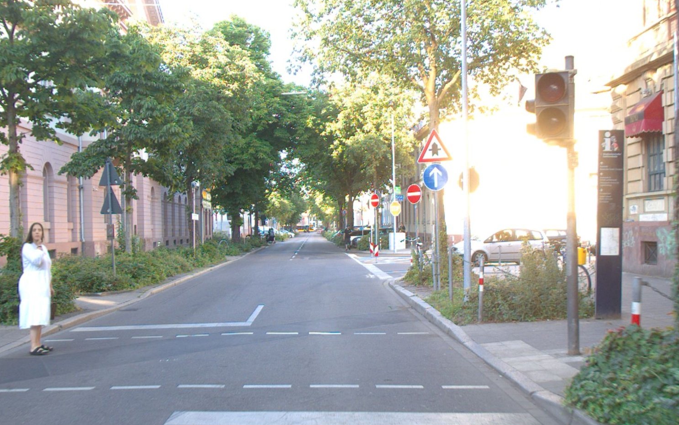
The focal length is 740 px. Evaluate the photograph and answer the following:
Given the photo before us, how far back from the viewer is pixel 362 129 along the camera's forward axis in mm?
51991

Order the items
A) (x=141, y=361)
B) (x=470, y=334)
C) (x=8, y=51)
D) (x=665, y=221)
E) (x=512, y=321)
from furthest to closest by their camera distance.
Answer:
(x=665, y=221)
(x=8, y=51)
(x=512, y=321)
(x=470, y=334)
(x=141, y=361)

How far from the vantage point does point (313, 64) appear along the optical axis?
22.9 m

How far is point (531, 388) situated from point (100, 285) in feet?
48.1

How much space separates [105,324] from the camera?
43.5ft

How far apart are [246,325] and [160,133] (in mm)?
11391

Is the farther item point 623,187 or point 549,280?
point 549,280

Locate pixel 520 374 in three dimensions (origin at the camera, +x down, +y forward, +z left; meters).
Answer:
(1.65, 7.88, -1.93)

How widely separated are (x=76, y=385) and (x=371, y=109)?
4188 cm

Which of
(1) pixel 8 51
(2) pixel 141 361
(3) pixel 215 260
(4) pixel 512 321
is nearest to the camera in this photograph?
(2) pixel 141 361

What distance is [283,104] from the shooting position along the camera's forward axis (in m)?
49.7

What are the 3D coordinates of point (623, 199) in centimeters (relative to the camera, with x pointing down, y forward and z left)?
(-19, 1117, -426)

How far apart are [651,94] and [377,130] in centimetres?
3471

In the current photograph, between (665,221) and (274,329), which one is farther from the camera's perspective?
(665,221)

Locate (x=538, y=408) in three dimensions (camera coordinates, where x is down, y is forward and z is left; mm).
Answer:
(1648, 6525, -1763)

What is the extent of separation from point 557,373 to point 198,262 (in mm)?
25706

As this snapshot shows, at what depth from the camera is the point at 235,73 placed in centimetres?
3540

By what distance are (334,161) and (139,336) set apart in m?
48.0

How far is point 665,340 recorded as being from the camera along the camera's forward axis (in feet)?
19.4

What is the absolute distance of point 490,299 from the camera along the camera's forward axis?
12.2 metres

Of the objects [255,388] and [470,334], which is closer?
[255,388]

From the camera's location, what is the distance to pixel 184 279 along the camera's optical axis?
982 inches

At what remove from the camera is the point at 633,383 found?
563 centimetres
